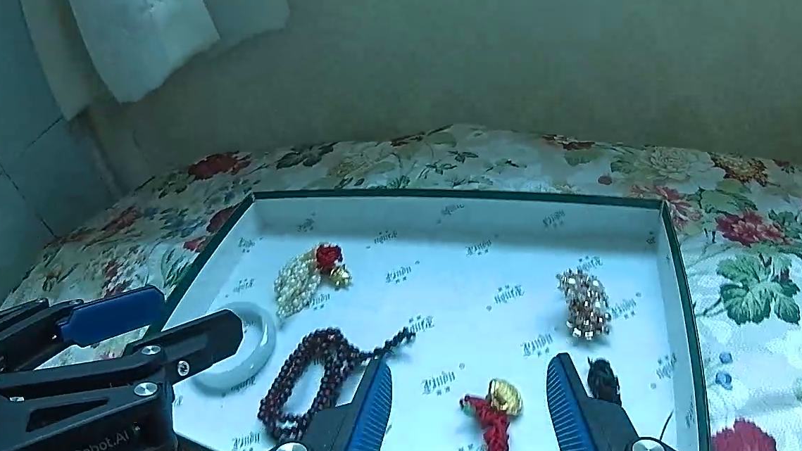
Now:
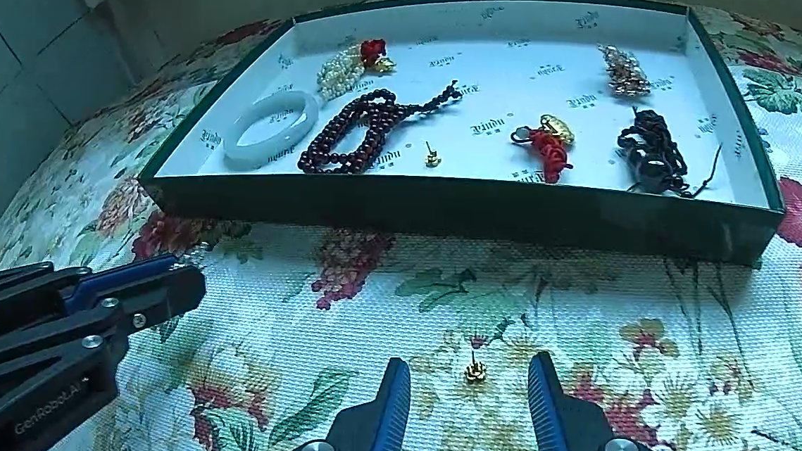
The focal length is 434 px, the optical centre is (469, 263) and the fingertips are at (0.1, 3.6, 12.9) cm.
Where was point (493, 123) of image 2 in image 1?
[444, 378]
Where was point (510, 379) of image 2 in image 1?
out of view
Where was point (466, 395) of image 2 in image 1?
out of view
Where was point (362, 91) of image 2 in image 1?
[318, 314]
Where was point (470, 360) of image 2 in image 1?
out of view
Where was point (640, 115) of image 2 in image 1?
[594, 368]
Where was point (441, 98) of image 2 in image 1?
[394, 342]
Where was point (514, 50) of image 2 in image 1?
[473, 259]
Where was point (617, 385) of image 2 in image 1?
out of view
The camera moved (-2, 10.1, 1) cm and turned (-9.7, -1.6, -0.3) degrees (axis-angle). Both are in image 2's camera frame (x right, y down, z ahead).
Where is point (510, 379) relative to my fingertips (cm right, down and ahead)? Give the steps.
In image 1: out of view, so can't triangulate
Estimated depth ≈ 14.7 cm
Right of the camera ≈ 1.4 cm
Down from the camera ≈ 4.1 cm
Offset = (right, down, depth) - fingertips = (1.4, 4.1, 14.7) - (0.1, 3.6, 12.9) = (1.3, 0.5, 1.8) cm
Would the fingertips close on that exact spot? no
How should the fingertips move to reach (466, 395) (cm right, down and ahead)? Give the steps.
In image 1: out of view, so can't triangulate
Estimated depth ≈ 14.5 cm
Right of the camera ≈ -0.1 cm
Down from the camera ≈ 4.6 cm
Offset = (right, down, depth) - fingertips = (-0.1, 4.6, 14.5) - (0.1, 3.6, 12.9) = (-0.2, 1.0, 1.6) cm
Would the fingertips close on that exact spot? maybe
